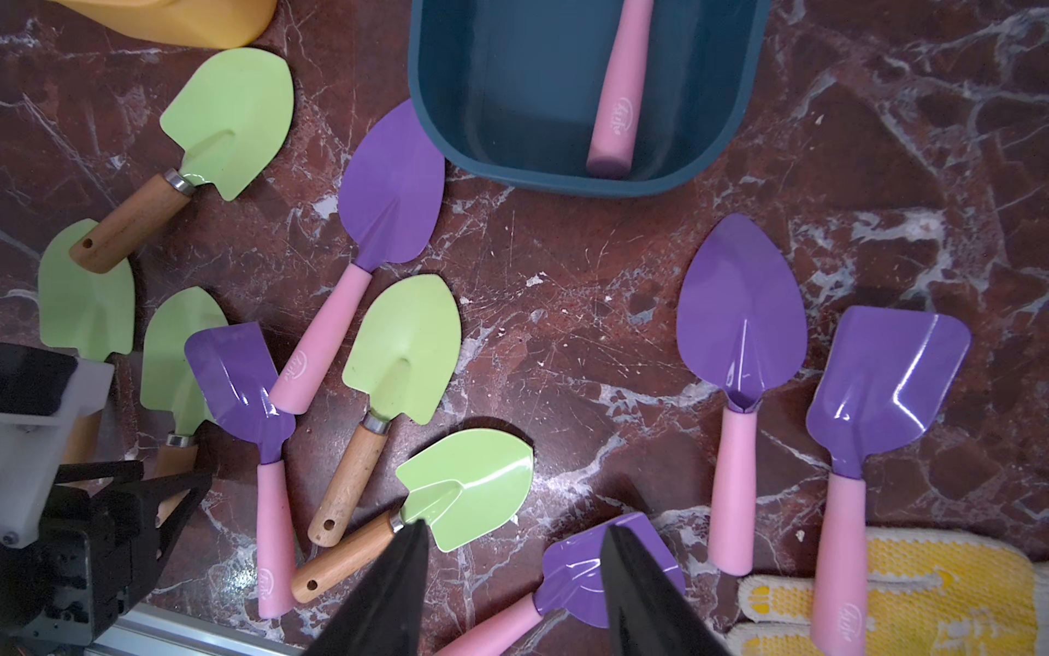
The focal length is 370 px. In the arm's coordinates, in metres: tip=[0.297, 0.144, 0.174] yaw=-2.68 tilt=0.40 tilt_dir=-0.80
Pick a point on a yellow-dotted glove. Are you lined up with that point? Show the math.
Yellow-dotted glove: pixel (930, 618)
Where the gripper would land: (545, 385)
Error right in the picture ≈ 0.248 m
Error up in the picture ≈ -0.131 m
Picture right, in the arm's axes = (cos(yaw), sin(yaw)) = (cos(-2.68), sin(-2.68)) = (-0.895, -0.445)
Picture up, in the arm's axes = (-sin(yaw), cos(yaw)) = (0.445, -0.895)
Move = error right × picture right + error up × picture up = 0.248 × (-0.895, -0.445) + (-0.131) × (0.445, -0.895) = (-0.280, 0.007) m
New position = tip + move = (0.297, 0.144) + (-0.280, 0.007) = (0.017, 0.151) m
Distance to move = √((-0.280)² + 0.007²) = 0.280 m
Lined up (within 0.02 m)? 0.280 ≥ 0.02, so no
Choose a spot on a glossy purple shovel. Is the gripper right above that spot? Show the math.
Glossy purple shovel: pixel (227, 353)
Where the gripper would land: (545, 385)
Error right in the picture ≈ -0.229 m
Error up in the picture ≈ 0.019 m
Picture right, in the arm's axes = (cos(yaw), sin(yaw)) = (cos(-2.68), sin(-2.68)) = (-0.895, -0.445)
Picture up, in the arm's axes = (-sin(yaw), cos(yaw)) = (0.445, -0.895)
Move = error right × picture right + error up × picture up = -0.229 × (-0.895, -0.445) + 0.019 × (0.445, -0.895) = (0.213, 0.085) m
New position = tip + move = (0.297, 0.144) + (0.213, 0.085) = (0.510, 0.229) m
Distance to move = √(0.213² + 0.085²) = 0.229 m
Lined up (within 0.02 m)? 0.229 ≥ 0.02, so no
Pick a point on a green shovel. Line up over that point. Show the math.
Green shovel: pixel (467, 479)
Where the gripper would land: (545, 385)
Error right in the picture ≈ -0.056 m
Error up in the picture ≈ -0.067 m
Picture right, in the arm's axes = (cos(yaw), sin(yaw)) = (cos(-2.68), sin(-2.68)) = (-0.895, -0.445)
Picture up, in the arm's axes = (-sin(yaw), cos(yaw)) = (0.445, -0.895)
Move = error right × picture right + error up × picture up = -0.056 × (-0.895, -0.445) + (-0.067) × (0.445, -0.895) = (0.020, 0.085) m
New position = tip + move = (0.297, 0.144) + (0.020, 0.085) = (0.317, 0.229) m
Distance to move = √(0.020² + 0.085²) = 0.087 m
Lined up already (within 0.02 m)? 0.087 ≥ 0.02, so no
